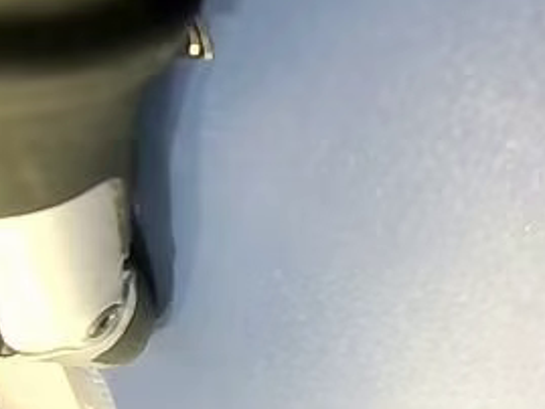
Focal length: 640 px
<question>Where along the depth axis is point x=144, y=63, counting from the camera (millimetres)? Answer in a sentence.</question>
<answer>The z-distance from the camera to point x=144, y=63 is 88mm.</answer>
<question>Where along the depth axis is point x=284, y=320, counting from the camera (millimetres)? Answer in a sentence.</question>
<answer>The z-distance from the camera to point x=284, y=320 is 117mm.</answer>
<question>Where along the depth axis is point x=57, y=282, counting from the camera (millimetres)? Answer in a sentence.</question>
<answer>The z-distance from the camera to point x=57, y=282 is 116mm.</answer>
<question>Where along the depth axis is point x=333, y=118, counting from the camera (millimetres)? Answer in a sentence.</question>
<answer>The z-distance from the camera to point x=333, y=118 is 84mm.</answer>
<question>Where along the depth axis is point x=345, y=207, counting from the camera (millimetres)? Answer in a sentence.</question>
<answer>The z-distance from the camera to point x=345, y=207 is 91mm.</answer>
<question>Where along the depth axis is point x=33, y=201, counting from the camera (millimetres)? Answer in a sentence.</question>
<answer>The z-distance from the camera to point x=33, y=201 is 101mm.</answer>
